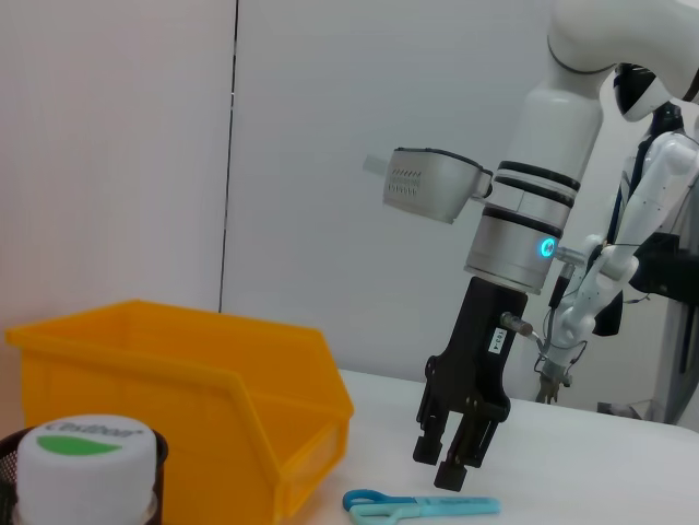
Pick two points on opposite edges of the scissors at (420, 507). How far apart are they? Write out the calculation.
Real span ≈ 12.0 cm
Edges: (344, 507), (499, 507)
Span in the image = 499 - 344 = 155 px
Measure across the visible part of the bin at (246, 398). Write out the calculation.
Real span ≈ 23.6 cm
Edges: (23, 391), (346, 444)
Span in the image = √((346 - 23)² + (444 - 391)²) = 327 px
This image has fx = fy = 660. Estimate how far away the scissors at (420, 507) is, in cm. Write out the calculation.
Depth = focal length · real span / span in the image = 660 · 12.0 / 155 = 51.1 cm
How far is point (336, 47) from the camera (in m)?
0.824
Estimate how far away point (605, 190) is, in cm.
231.3
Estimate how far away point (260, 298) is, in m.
0.889
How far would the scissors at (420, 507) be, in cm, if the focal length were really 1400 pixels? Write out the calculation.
Depth = focal length · real span / span in the image = 1400 · 12.0 / 155 = 108.4 cm
